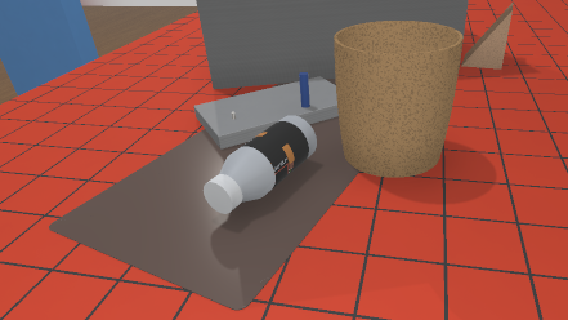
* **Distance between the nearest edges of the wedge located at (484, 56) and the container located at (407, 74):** 24.4 centimetres
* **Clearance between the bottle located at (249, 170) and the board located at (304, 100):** 4.2 centimetres
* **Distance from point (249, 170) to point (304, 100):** 17.7 centimetres
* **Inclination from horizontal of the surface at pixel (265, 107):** 0 deg
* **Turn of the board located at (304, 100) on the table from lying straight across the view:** 25 deg
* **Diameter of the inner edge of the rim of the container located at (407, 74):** 10.6 centimetres
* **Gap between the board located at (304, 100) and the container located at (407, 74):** 5.4 centimetres
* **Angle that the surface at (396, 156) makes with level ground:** 84 deg
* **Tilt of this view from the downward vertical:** 60 deg
